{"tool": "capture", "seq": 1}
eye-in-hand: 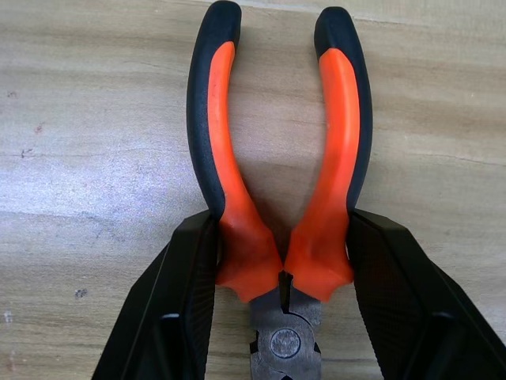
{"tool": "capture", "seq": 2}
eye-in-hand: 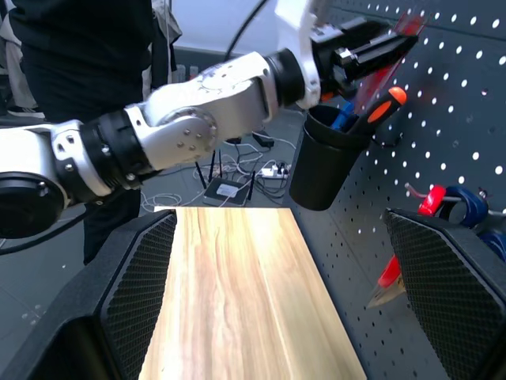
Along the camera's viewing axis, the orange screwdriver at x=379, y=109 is thirty-one centimetres out.
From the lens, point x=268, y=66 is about twenty-five centimetres away.
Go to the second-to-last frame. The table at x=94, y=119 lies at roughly eleven centimetres from the camera.
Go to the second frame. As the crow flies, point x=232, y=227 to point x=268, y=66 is thirty-nine centimetres.
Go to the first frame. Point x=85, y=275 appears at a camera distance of ten centimetres.
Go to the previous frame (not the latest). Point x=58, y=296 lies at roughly ten centimetres from the camera.
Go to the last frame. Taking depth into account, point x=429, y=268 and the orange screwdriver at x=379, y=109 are twenty-seven centimetres apart.
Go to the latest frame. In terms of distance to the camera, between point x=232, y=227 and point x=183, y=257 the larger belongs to point x=232, y=227.
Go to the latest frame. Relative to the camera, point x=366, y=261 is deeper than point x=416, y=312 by thirty-two centimetres.
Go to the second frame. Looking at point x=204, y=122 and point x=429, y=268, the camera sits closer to point x=429, y=268.
